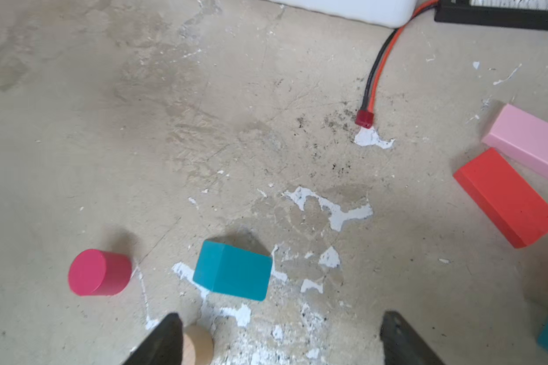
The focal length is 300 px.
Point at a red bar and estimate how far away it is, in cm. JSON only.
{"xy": [507, 196], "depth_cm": 20.2}
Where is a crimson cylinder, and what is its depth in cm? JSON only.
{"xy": [99, 271], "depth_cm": 21.1}
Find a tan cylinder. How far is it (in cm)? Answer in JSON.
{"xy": [197, 349], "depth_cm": 19.4}
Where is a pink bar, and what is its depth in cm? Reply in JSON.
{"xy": [538, 143], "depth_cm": 21.1}
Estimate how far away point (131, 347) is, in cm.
21.9
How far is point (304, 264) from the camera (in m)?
0.220
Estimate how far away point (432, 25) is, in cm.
27.7
